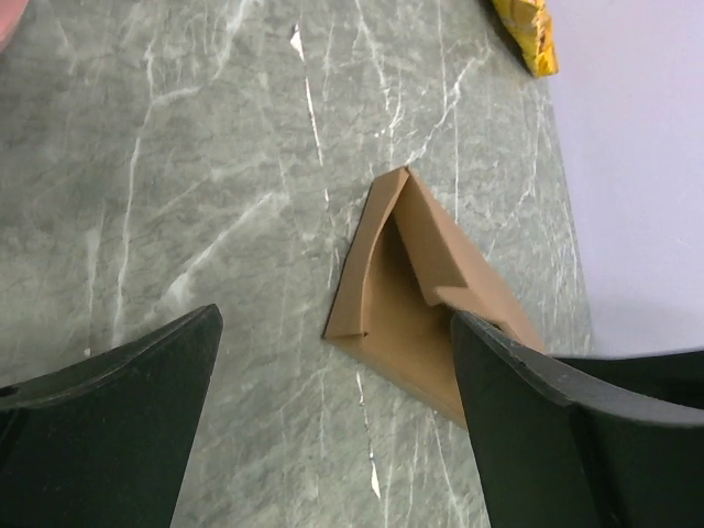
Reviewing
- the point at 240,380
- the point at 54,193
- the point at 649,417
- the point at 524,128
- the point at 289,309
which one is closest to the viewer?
the point at 649,417

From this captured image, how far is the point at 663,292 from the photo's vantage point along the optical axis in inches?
27.44

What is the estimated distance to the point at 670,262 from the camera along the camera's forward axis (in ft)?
2.25

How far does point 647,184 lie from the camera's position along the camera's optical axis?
0.69 meters

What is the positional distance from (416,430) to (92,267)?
0.822ft

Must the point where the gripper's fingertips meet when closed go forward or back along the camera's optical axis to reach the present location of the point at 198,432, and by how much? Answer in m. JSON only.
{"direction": "forward", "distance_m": 0.054}

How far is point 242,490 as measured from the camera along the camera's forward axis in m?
0.22

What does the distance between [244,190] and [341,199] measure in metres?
0.08

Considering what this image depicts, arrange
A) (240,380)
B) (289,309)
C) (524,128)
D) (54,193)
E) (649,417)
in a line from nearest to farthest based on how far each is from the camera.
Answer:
(649,417)
(54,193)
(240,380)
(289,309)
(524,128)

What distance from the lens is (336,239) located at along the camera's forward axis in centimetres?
29.1

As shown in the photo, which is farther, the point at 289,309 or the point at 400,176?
the point at 400,176

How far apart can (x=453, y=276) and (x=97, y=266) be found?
190mm

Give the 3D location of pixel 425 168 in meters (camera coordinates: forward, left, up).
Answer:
(0.390, -0.068, 0.089)

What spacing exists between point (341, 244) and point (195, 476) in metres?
0.16

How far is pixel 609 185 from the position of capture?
72.8 centimetres

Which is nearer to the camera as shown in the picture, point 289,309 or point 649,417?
point 649,417

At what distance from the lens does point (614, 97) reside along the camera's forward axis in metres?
0.71

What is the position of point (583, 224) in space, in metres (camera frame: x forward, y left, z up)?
(0.763, -0.416, 0.075)

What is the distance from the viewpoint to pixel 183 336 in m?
0.12

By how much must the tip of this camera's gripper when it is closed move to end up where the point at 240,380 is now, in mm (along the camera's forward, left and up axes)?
(75, 52, -41)

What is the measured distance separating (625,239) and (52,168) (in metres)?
0.80

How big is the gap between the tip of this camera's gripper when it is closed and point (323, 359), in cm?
12.7

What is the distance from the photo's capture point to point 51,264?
169 millimetres

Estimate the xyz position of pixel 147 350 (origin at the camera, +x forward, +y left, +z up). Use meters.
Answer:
(0.101, 0.048, -0.020)

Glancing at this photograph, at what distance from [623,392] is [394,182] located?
24.3 centimetres

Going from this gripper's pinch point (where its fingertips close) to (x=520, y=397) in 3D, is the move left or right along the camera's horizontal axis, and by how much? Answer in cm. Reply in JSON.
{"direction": "right", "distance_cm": 4.1}

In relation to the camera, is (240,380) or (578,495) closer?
(578,495)
